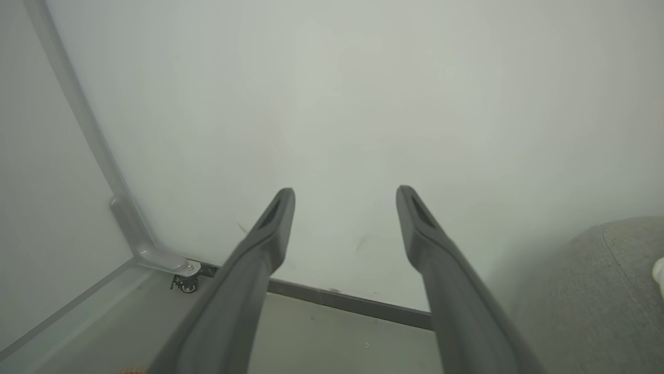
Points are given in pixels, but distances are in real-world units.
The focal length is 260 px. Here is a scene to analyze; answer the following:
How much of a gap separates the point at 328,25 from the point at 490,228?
0.35 meters

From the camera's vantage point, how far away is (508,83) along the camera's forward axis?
0.925 ft

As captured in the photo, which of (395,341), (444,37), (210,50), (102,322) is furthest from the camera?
(102,322)

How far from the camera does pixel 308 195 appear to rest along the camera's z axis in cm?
45.4

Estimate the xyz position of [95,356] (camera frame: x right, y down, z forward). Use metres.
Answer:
(-0.494, 0.359, 0.507)

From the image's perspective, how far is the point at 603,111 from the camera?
261 mm

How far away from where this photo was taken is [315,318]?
0.56m

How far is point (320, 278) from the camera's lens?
55.0cm

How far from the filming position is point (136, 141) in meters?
0.55

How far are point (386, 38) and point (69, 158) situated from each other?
666 millimetres

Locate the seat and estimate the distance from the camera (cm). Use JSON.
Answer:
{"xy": [596, 291], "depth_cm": 21.1}

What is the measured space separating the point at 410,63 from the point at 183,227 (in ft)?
2.01

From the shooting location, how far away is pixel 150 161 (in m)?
0.56

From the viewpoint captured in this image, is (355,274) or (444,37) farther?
(355,274)

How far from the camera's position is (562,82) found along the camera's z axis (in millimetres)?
264

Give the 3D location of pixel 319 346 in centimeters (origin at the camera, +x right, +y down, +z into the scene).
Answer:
(-2.4, 31.7, 50.0)

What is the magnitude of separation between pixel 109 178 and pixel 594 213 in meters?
0.90

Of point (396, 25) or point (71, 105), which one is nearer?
point (396, 25)
